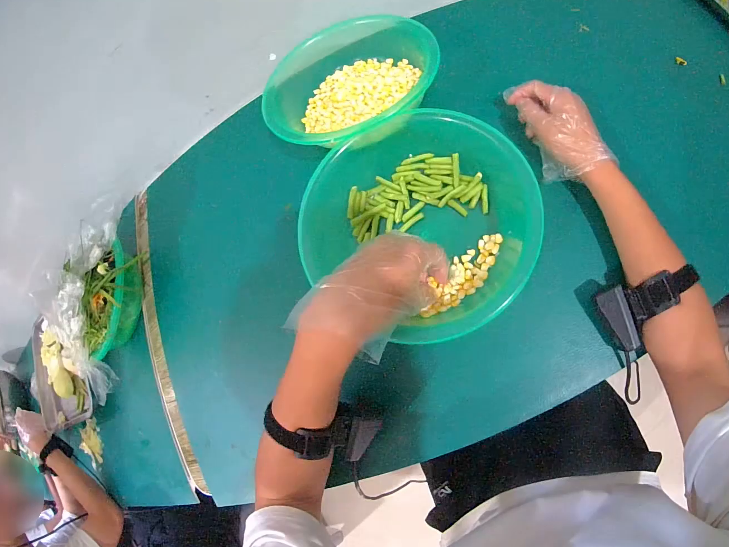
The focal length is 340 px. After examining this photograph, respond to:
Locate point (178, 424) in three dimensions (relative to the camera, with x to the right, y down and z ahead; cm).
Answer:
(-30.9, 23.6, 45.8)

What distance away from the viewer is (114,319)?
0.441 metres

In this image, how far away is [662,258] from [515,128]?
0.797 ft

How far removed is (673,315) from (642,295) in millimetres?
39

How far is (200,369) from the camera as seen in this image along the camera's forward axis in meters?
0.457

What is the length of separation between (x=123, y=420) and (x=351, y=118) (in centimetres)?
66.7

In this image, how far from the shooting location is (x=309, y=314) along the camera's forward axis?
262mm

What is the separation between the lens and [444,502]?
391 mm

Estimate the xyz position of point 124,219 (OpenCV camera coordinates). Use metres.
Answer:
(-0.511, -0.117, 0.588)

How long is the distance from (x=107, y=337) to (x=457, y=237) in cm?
55.0

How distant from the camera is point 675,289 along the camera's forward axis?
22.1cm

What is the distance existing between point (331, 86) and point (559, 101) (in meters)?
0.324

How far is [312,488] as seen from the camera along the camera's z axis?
286mm

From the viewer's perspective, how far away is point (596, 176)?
0.282m

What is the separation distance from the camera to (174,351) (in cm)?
48.1

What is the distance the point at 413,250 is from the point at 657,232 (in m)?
0.246

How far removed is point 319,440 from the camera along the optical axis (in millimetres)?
280

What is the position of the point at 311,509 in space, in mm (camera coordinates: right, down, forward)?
(-62, 241, 291)
